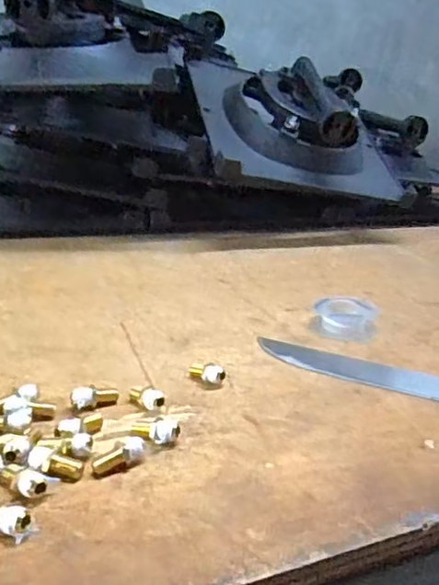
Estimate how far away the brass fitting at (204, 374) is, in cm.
42.0
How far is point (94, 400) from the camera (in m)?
0.373
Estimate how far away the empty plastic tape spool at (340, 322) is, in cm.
54.0
